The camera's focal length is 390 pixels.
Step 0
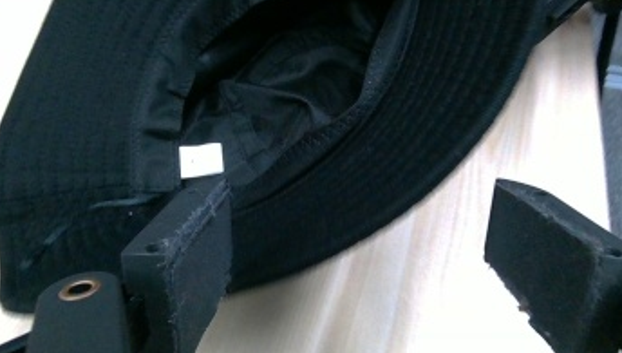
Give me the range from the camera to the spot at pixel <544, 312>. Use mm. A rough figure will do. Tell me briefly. Somewhere near 78 millimetres.
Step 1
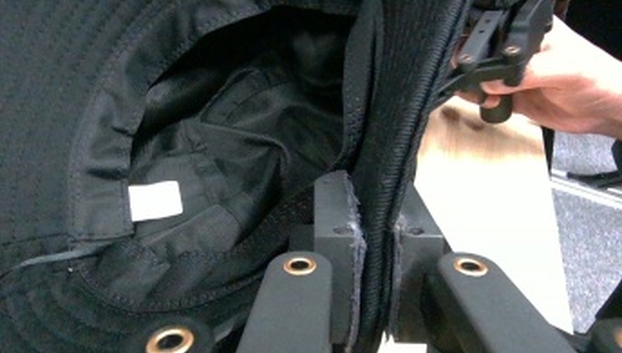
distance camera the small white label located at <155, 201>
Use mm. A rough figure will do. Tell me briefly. 240 millimetres or so.
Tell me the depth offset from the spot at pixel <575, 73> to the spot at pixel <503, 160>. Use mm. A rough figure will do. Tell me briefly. About 59 millimetres.
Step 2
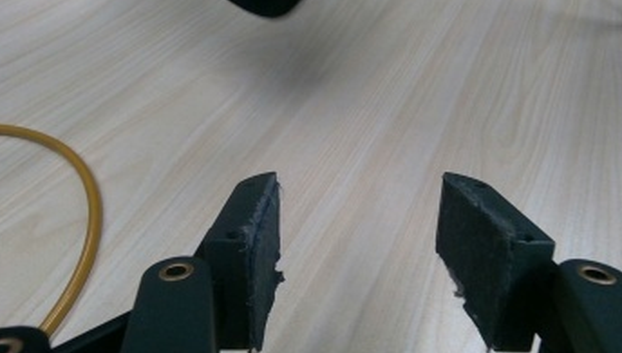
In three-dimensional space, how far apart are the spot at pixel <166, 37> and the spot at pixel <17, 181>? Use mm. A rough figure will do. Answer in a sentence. That's roughly 137 millimetres.
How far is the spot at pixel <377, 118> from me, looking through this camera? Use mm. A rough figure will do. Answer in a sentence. I'd estimate 235 millimetres.
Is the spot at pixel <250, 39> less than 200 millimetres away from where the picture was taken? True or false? false
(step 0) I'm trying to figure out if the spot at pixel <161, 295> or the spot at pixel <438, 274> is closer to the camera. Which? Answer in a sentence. That's the spot at pixel <161, 295>.
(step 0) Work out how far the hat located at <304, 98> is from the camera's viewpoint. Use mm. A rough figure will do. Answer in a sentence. It's 270 millimetres away.
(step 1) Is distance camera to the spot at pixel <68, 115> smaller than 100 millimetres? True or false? false
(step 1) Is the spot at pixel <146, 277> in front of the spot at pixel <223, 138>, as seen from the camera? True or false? true
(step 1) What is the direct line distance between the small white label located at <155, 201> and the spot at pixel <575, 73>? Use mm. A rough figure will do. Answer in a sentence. It comes to 278 millimetres.
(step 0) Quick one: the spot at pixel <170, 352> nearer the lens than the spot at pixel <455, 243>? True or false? true
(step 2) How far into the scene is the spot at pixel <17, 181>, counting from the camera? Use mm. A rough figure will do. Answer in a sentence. It's 196 millimetres away.
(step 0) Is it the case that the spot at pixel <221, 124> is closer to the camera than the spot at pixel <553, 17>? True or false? false
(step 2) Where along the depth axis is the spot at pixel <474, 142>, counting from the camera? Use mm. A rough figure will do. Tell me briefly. Estimated at 225 millimetres.
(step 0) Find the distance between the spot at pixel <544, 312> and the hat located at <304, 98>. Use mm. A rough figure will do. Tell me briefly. Approximately 215 millimetres.
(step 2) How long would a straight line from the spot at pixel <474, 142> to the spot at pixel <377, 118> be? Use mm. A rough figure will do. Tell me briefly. ~58 millimetres
